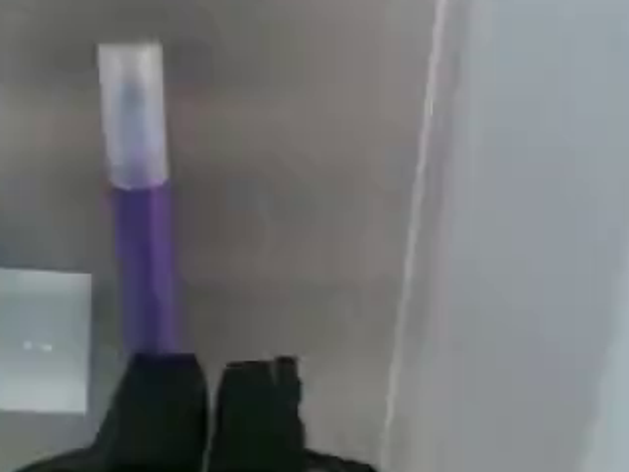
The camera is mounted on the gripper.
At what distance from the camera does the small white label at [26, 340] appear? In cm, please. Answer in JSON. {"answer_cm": 21.7}
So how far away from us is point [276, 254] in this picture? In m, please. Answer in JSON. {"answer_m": 0.220}
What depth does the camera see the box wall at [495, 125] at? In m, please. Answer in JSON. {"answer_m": 0.215}
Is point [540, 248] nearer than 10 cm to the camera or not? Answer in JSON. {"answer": false}
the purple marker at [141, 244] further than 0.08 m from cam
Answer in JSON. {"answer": true}
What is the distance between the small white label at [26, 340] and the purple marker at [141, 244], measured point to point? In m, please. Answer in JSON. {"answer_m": 0.046}
